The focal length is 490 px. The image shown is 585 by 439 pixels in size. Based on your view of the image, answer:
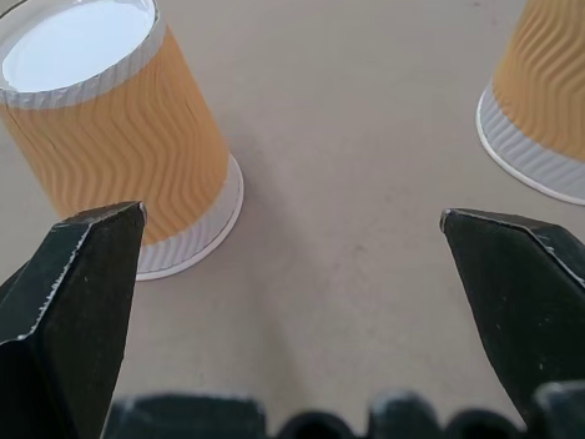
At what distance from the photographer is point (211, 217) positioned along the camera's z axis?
0.615 ft

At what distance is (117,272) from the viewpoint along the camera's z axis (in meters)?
0.084

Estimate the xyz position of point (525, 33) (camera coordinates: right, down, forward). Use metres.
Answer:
(0.083, -0.067, 0.179)

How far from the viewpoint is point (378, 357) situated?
16.9 centimetres

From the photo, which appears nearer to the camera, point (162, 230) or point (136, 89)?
point (136, 89)

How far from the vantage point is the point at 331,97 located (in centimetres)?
23.6

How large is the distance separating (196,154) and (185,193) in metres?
0.014

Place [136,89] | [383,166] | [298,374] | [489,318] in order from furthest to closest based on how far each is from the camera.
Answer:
[383,166]
[298,374]
[136,89]
[489,318]

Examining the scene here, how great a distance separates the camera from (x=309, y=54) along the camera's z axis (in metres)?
0.253

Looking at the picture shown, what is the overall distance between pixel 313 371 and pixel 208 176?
0.249 ft

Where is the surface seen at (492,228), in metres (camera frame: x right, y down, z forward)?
(0.035, 0.002, 0.090)

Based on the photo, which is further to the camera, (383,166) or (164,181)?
(383,166)

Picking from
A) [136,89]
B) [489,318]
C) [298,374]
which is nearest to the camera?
[489,318]

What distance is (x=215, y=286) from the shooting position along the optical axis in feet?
0.612

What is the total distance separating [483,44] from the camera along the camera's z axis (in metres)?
0.249

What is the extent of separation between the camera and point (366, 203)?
0.203 metres

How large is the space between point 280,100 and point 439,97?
0.074 meters

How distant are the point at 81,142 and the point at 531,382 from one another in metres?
0.121

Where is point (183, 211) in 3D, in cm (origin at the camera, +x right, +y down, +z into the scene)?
(-3.9, -0.3, 17.2)

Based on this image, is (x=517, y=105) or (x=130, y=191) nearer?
(x=130, y=191)

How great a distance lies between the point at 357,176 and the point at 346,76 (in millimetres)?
61

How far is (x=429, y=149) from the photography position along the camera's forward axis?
0.707 ft

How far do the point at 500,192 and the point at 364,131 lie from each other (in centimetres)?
6.1
